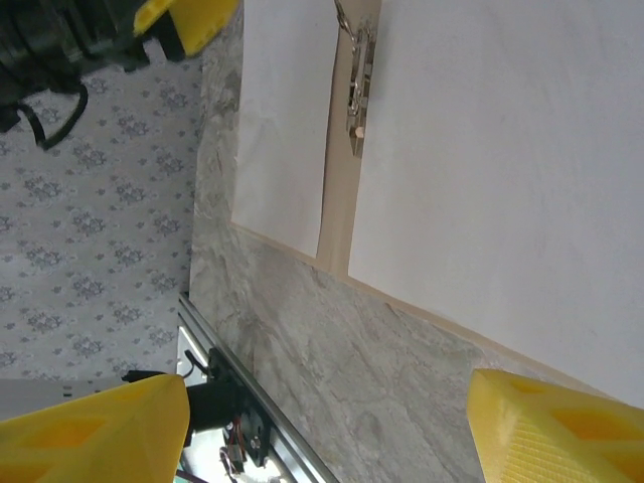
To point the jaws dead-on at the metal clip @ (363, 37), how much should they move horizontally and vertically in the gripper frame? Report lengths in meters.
Shift 0.032 meters to the right and 0.086 meters up.
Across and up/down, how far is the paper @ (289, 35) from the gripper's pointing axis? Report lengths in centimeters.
In the tool frame, pointing the fingers straight at the paper @ (289, 35) calls for a shift of 3.5 centimeters to the left and 9.3 centimeters up.
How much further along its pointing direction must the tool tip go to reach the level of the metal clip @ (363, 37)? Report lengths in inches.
Close to 10.9 inches.
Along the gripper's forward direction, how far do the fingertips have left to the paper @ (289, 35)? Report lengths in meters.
0.397 meters from the fingertips.
